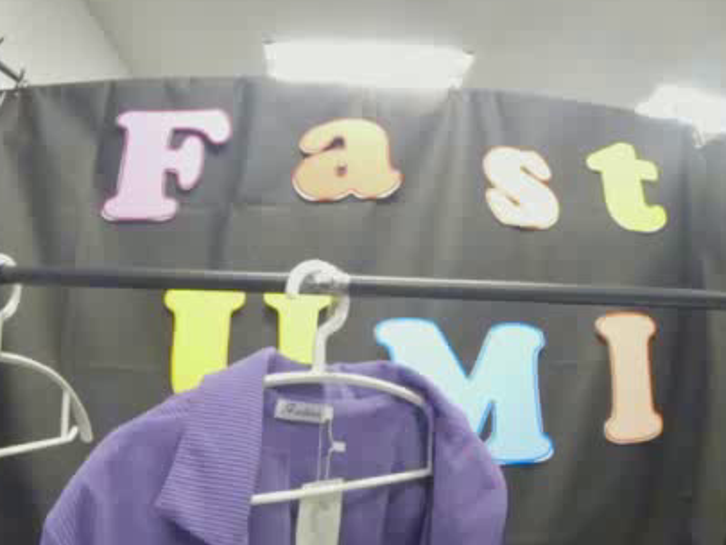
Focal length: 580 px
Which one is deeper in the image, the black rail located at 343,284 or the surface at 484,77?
The surface at 484,77
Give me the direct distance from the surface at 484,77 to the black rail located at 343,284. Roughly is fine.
Roughly 3.48 m
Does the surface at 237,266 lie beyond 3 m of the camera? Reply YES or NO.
NO
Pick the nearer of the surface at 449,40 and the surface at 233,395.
The surface at 233,395
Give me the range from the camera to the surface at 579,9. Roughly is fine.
Roughly 2.65 m
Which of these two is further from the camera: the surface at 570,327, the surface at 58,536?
The surface at 570,327
